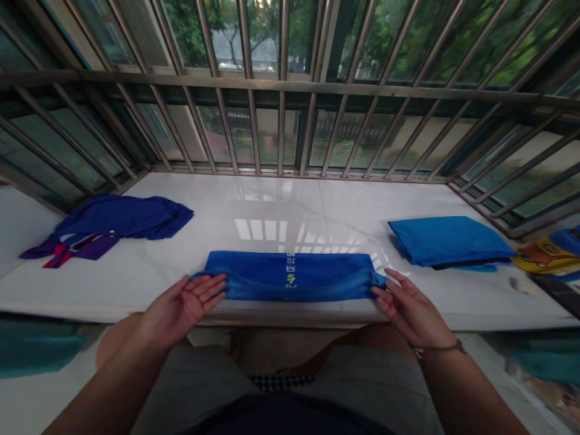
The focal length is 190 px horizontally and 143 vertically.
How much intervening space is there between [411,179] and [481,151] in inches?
11.08

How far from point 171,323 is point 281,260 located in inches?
10.92

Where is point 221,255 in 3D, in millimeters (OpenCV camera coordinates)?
(-186, 137, 517)

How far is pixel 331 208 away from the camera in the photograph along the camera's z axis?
102.5cm

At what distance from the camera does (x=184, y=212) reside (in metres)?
0.644

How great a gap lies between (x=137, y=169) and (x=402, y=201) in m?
1.257

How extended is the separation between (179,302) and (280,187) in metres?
0.742

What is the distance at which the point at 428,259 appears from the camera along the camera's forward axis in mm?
504

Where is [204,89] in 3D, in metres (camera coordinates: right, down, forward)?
(-0.284, -0.557, 0.592)

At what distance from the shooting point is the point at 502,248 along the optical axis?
483 millimetres

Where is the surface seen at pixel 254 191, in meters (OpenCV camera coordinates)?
(-0.188, -0.184, 0.978)

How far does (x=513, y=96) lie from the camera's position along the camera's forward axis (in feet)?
1.736

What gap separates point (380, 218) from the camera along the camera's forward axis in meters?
1.056

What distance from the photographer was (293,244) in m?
2.032

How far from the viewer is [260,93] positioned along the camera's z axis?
59.7 cm

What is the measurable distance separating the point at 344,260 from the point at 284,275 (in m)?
0.172

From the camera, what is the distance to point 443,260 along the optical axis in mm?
494
